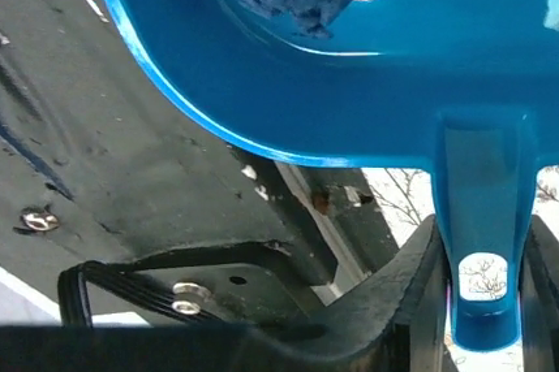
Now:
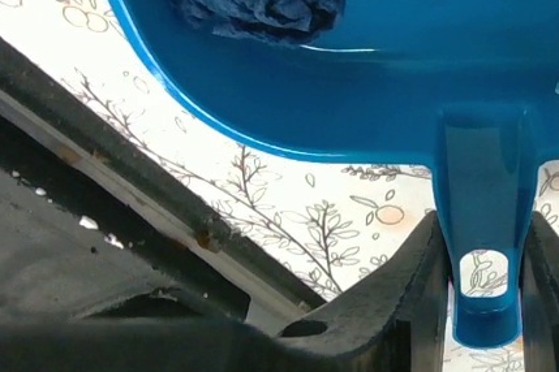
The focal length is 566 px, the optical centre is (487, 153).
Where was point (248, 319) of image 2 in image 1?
[332, 283]
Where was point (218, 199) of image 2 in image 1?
[379, 182]
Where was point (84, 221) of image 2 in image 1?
[246, 170]
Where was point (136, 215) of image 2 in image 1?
[278, 172]
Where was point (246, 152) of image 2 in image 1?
hidden
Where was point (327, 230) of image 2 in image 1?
hidden
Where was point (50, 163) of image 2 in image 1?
hidden
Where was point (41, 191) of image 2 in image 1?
hidden
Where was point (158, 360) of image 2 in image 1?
on the gripper
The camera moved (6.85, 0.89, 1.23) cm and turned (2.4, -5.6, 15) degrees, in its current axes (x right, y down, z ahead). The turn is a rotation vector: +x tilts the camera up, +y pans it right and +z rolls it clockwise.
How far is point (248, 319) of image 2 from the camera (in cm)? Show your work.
In image 1: (332, 283)
Lens distortion: small
Without the rotation = (332, 283) rotated by (-2.4, 5.6, -15) degrees = (429, 334)
Disparity in x = 429 − 248 = 181 px
Pixels from centre = 429 − 487 = -58 px
Depth = (focal length × move right − pixels from centre × move ahead) ÷ disparity = (566 × 6.85 − (-58) × 1.23) ÷ 181 = (3877.1 − (-71.34)) ÷ 181 = 3948.44 ÷ 181 = 21.8 cm
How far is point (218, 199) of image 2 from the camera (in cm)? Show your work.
In image 1: (379, 182)
Lens distortion: small
Without the rotation = (379, 182) rotated by (-2.4, 5.6, -15) degrees = (449, 225)
Disparity in x = 449 − 218 = 231 px
Pixels from centre = 449 − 487 = -38 px
Depth = (focal length × move right − pixels from centre × move ahead) ÷ disparity = (566 × 6.85 − (-38) × 1.23) ÷ 231 = (3877.1 − (-46.74)) ÷ 231 = 3923.84 ÷ 231 = 17.0 cm
